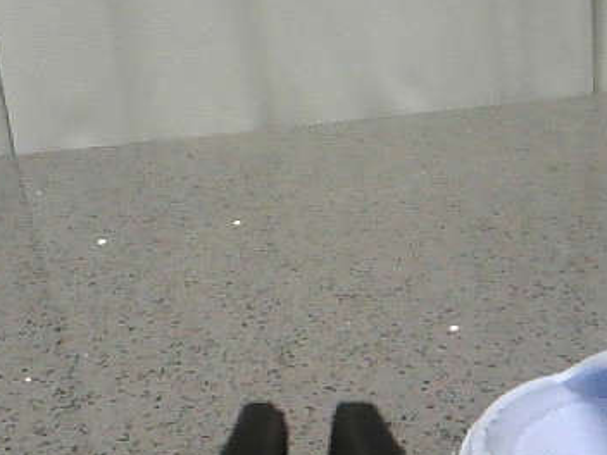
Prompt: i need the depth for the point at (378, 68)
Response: 63.9 cm

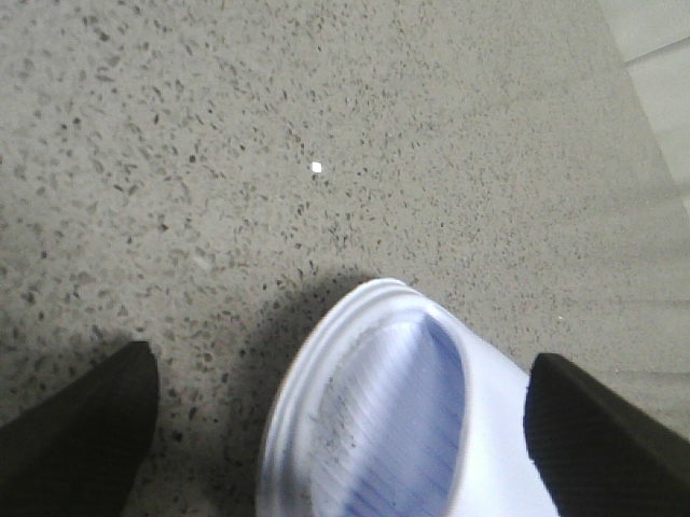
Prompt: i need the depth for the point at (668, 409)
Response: 44.0 cm

